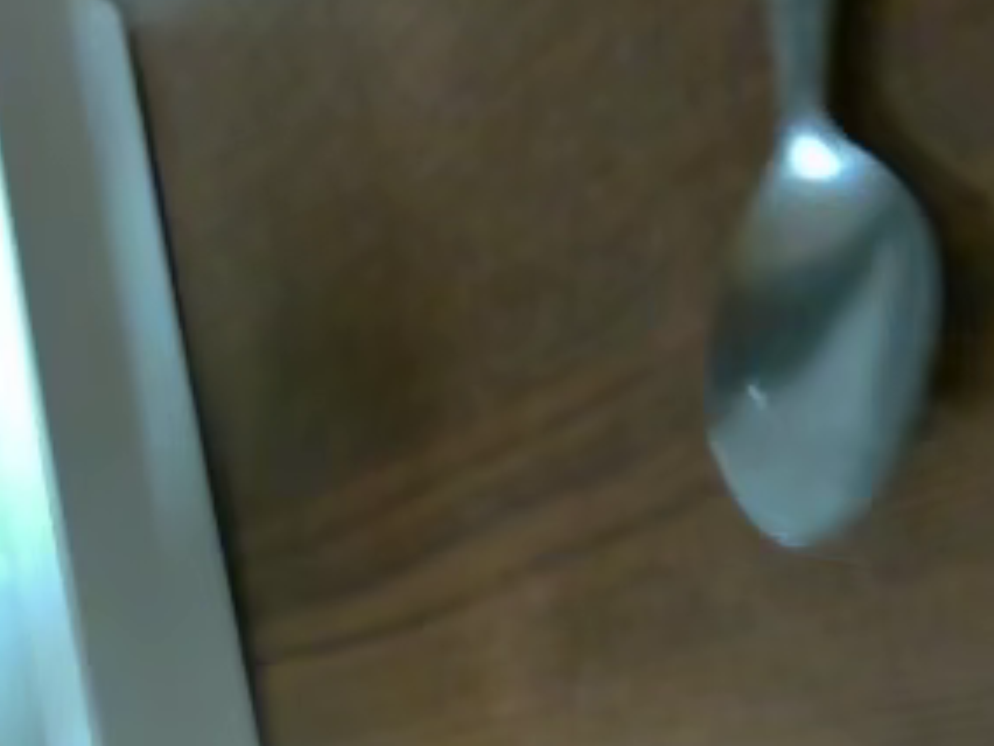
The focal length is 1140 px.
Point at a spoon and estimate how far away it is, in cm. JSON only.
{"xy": [824, 323], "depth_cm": 12.1}
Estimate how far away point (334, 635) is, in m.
0.206
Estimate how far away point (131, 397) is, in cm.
21.2
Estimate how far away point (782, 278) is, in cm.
12.5
